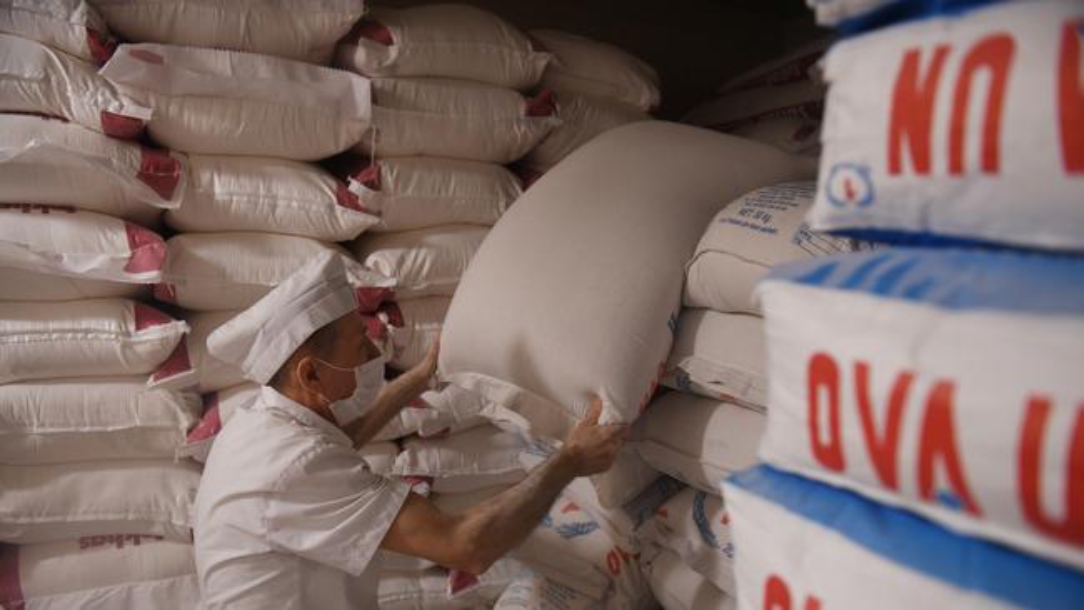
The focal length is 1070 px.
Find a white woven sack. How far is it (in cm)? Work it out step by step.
Position in the image: (594, 272)
Edge pixels: (487, 399), (714, 132)
Span in pixels = √((714 - 487)² + (399 - 132)²) = 350 px
Real span ≈ 58.8 cm
Depth = focal length · real span / span in pixels = 1070 · 58.8 / 350 = 179.8 cm
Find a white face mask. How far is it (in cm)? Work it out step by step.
Position in the image: (361, 390)
Edge pixels: (339, 424), (381, 357)
Span in pixels = √((381 - 339)² + (424 - 357)²) = 79 px
Real span ≈ 13.6 cm
Depth = focal length · real span / span in pixels = 1070 · 13.6 / 79 = 184.2 cm
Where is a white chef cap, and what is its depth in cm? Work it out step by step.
Position in the image: (301, 317)
Edge pixels: (210, 354), (386, 280)
Span in pixels = √((386 - 210)² + (354 - 280)²) = 191 px
Real span ≈ 31.7 cm
Depth = focal length · real span / span in pixels = 1070 · 31.7 / 191 = 177.6 cm
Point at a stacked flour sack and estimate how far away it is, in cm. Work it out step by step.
Position in the image: (587, 95)
Edge pixels: (524, 180), (624, 50)
Span in pixels = √((624 - 524)² + (180 - 50)²) = 164 px
Real span ≈ 35.9 cm
Depth = focal length · real span / span in pixels = 1070 · 35.9 / 164 = 234.2 cm
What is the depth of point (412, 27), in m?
2.095
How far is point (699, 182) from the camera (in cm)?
185.8
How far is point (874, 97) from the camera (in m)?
1.174
